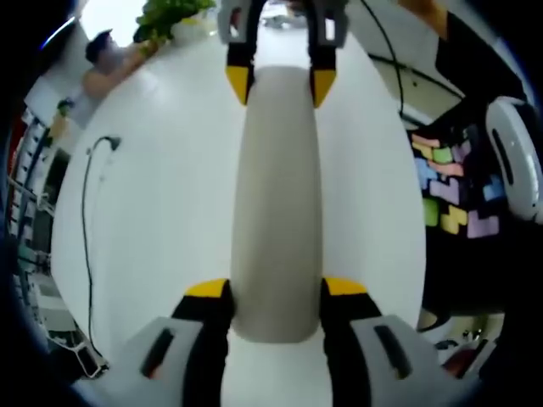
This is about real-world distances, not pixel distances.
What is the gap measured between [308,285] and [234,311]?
47 mm

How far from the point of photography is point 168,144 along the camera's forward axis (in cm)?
24.6

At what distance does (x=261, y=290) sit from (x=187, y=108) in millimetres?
330

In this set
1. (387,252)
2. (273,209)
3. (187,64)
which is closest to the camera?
(273,209)

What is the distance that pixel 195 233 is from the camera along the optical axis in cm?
19.2

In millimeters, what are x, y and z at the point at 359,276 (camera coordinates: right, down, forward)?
(87, 80, 159)

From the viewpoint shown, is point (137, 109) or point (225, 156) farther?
point (137, 109)

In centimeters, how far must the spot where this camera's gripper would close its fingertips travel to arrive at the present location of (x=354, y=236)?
9.9

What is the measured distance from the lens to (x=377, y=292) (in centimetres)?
15.0

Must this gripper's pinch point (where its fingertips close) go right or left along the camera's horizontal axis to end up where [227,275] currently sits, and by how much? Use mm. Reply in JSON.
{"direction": "left", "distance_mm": 50}

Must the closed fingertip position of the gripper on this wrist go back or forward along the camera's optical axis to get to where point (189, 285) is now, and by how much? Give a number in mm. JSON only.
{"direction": "forward", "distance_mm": 49}

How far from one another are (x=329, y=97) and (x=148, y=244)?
350 mm

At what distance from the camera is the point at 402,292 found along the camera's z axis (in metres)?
0.14

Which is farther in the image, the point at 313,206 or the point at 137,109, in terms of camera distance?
the point at 137,109

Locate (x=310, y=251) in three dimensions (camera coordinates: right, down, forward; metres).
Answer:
(0.019, 0.029, 0.098)

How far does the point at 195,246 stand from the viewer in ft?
0.61

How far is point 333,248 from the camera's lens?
6.76 inches

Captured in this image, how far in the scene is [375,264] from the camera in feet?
0.53

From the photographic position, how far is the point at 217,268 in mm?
177

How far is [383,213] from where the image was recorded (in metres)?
0.18

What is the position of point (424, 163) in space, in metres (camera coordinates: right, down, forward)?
(0.232, -0.058, 0.201)

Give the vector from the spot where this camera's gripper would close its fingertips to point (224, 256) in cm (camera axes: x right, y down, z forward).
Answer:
(-5.4, 1.1, 5.7)

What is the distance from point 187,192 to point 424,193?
0.33 meters

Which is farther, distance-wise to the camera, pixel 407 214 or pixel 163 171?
pixel 163 171

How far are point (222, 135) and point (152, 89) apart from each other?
14.99 inches

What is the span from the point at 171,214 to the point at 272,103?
183 mm

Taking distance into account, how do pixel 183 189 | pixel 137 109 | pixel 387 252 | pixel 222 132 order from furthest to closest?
pixel 137 109, pixel 222 132, pixel 183 189, pixel 387 252
